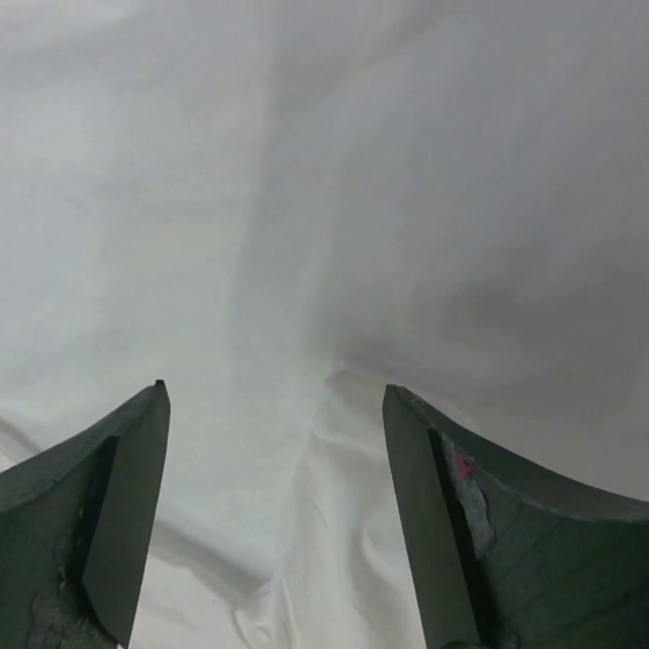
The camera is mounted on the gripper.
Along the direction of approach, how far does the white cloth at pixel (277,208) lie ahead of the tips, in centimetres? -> Around 6.8 cm forward.
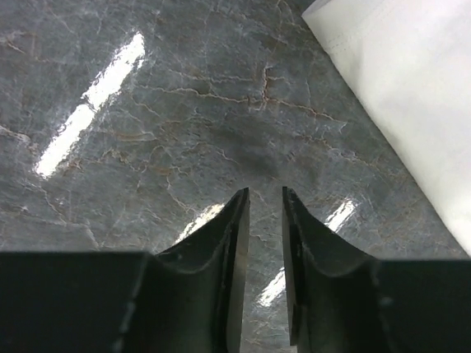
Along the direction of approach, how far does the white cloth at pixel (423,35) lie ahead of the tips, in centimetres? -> Around 6.5 cm forward.
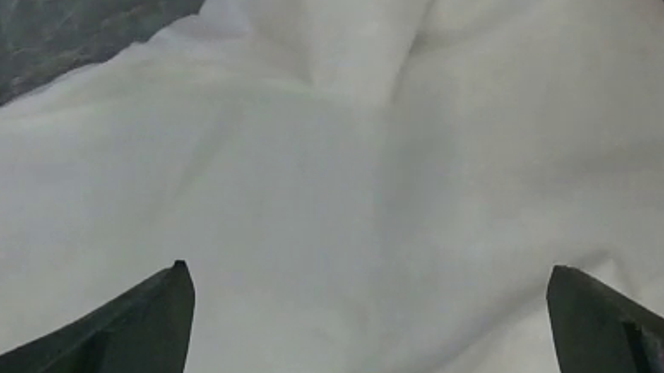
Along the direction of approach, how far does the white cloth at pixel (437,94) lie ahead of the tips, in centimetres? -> Around 13.7 cm forward.
